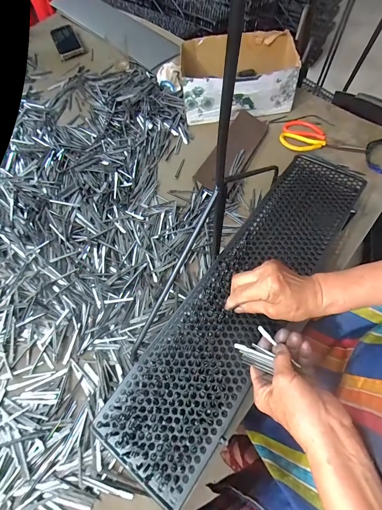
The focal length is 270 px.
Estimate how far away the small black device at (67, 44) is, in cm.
90.6
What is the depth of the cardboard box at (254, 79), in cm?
71.2
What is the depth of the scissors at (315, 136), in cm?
66.7
